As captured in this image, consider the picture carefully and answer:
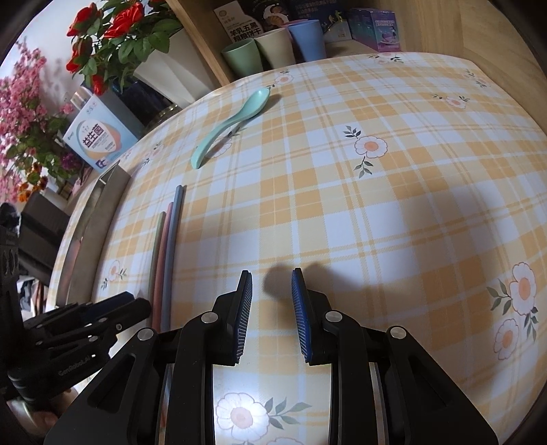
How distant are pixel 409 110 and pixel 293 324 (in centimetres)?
23.6

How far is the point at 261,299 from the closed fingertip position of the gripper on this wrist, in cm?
1.3

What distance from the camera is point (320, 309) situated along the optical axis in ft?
0.282

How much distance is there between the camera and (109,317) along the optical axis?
0.371 ft

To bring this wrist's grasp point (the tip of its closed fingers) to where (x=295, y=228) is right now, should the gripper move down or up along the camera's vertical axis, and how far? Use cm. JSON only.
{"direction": "up", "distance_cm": 3.6}

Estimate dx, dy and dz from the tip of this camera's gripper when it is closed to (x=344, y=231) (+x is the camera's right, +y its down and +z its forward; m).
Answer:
(0.049, -0.034, 0.006)

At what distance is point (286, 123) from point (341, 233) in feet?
0.501

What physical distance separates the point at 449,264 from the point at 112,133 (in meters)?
0.781

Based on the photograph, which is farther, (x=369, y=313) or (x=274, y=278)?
(x=274, y=278)

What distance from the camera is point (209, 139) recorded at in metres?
0.231

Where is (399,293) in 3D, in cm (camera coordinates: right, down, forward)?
(7.6, 3.9, 10.3)

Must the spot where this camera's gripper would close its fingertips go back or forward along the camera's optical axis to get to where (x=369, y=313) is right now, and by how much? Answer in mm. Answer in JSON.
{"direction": "back", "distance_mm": 25}

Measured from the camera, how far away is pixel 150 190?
0.265 m

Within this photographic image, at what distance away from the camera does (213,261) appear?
16.3cm

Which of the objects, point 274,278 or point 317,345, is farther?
point 274,278

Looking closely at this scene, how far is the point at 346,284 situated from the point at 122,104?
2.418 feet

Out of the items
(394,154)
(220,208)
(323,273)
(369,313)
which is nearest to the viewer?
(369,313)

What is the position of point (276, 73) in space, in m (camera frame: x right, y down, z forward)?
(0.011, -0.276, 0.305)

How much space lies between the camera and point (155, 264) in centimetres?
18.7

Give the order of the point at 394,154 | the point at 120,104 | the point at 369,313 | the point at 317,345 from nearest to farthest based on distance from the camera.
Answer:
the point at 317,345 → the point at 369,313 → the point at 394,154 → the point at 120,104

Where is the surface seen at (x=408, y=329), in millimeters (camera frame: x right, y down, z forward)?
(78, 58, 90)

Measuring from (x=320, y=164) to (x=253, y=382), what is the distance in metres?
0.173

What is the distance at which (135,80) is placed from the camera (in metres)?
0.460

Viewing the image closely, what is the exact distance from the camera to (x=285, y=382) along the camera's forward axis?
3.96 inches

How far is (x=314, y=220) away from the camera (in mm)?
148

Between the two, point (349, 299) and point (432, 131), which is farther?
point (432, 131)

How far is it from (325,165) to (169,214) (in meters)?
0.168
